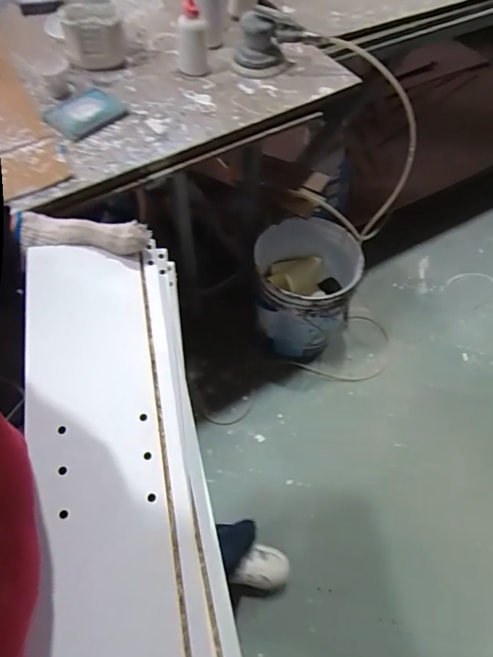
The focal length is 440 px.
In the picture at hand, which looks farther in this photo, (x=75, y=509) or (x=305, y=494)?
(x=305, y=494)

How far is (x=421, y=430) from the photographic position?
1.342 metres

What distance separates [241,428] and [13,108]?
3.085 ft

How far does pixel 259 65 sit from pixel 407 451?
1.078 metres

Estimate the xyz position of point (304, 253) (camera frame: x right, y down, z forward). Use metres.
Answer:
(0.175, -0.225, 1.331)

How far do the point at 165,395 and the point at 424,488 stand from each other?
1.124 m

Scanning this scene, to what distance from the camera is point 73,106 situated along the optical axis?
78.4cm

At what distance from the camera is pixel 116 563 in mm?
321

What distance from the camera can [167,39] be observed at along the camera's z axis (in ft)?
2.962

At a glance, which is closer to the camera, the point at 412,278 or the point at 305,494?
the point at 305,494

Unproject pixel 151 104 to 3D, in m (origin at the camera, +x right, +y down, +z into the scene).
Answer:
(-0.171, -0.403, 0.800)

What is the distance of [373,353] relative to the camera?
1.436m

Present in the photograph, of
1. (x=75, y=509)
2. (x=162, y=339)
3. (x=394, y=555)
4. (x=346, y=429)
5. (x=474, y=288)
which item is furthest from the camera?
(x=474, y=288)

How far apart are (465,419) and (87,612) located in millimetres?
1344

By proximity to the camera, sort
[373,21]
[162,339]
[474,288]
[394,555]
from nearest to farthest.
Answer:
[162,339], [373,21], [394,555], [474,288]

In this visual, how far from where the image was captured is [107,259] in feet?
1.425

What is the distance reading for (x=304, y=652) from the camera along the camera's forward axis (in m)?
1.035

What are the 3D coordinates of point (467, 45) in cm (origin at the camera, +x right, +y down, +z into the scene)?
(87.7, -112.1, 175.9)

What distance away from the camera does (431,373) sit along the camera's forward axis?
4.635ft

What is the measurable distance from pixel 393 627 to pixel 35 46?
4.982 ft

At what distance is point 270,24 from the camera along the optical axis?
79.1cm

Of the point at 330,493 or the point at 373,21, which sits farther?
the point at 330,493

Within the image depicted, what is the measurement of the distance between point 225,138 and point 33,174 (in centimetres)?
32.2
